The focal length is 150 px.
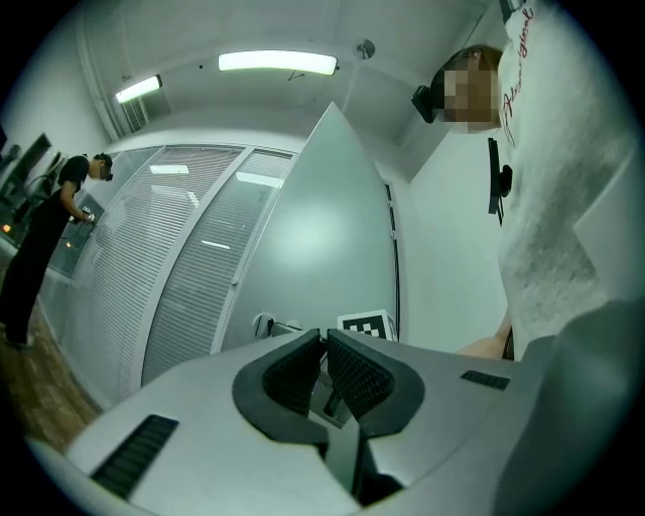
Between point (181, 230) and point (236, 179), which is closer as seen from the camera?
point (181, 230)

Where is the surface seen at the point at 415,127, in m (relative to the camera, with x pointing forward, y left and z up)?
(1.516, -1.278, 1.775)

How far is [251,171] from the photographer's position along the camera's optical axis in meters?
0.978

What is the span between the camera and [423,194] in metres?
1.058

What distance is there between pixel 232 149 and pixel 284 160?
1.713 ft

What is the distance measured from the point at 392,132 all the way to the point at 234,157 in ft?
6.997

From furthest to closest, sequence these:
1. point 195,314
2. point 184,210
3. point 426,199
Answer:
point 426,199 → point 184,210 → point 195,314

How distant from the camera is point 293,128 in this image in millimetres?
1376

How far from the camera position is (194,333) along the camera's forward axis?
1.641ft

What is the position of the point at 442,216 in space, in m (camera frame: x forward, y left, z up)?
(0.833, -0.793, 0.266)

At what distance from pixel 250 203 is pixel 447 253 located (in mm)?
1218

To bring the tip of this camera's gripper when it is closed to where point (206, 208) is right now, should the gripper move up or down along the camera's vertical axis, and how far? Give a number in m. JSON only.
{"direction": "up", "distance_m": 0.348}

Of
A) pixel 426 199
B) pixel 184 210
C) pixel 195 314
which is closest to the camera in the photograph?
pixel 195 314

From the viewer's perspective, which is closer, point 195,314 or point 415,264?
point 195,314

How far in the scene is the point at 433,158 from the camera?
96.6cm

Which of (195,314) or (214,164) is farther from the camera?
(214,164)

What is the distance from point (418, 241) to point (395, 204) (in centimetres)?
34.6

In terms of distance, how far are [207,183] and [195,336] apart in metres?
0.975

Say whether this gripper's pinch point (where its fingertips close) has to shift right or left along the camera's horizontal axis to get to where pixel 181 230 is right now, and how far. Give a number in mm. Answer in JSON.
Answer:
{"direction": "left", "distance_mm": 816}

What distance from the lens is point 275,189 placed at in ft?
3.047

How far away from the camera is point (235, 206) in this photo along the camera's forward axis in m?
0.820

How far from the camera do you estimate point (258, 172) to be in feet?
3.228

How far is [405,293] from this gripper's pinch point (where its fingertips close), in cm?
82.2

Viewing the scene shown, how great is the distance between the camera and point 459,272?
643mm

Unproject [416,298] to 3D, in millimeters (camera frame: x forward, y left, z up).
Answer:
(775, -540, -243)

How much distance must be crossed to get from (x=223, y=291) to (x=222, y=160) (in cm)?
109.2

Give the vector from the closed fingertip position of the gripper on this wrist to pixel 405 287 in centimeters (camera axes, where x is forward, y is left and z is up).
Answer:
(68.3, -46.4, -12.4)
